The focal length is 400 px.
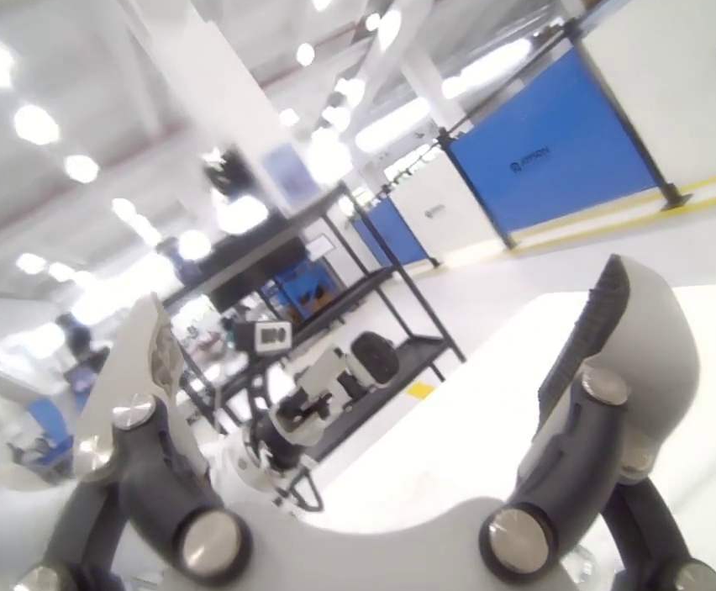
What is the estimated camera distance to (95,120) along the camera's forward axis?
418.8 centimetres

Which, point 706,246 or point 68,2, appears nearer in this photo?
point 706,246

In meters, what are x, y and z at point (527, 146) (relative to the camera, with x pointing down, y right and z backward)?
(-1.022, 1.162, -2.640)

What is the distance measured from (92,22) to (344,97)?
3199mm

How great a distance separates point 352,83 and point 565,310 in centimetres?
570.8

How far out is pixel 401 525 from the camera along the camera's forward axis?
484 mm

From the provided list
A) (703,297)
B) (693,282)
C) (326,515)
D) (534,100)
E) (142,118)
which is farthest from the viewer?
(142,118)

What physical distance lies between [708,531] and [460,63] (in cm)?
637.8

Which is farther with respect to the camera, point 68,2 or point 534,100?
point 68,2

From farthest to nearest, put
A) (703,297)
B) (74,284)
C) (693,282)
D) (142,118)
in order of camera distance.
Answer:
(74,284) → (142,118) → (693,282) → (703,297)

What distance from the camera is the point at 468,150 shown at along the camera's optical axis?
312.8 centimetres

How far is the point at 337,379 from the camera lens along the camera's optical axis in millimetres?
392

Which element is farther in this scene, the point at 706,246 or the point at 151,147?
the point at 151,147

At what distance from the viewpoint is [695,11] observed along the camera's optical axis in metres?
1.463

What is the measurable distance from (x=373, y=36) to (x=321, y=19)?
0.797 meters

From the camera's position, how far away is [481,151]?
301.1 cm

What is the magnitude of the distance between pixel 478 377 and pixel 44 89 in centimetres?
457.1

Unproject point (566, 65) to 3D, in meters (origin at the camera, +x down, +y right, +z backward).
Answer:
(-1.273, 1.158, -2.065)

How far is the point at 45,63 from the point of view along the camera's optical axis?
3.298 meters

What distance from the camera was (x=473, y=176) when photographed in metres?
3.279

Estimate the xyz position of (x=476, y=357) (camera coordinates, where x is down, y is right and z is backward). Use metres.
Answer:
(0.112, 0.216, -0.733)

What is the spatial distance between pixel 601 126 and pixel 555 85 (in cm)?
36.0

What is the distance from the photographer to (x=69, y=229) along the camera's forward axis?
193.82 inches
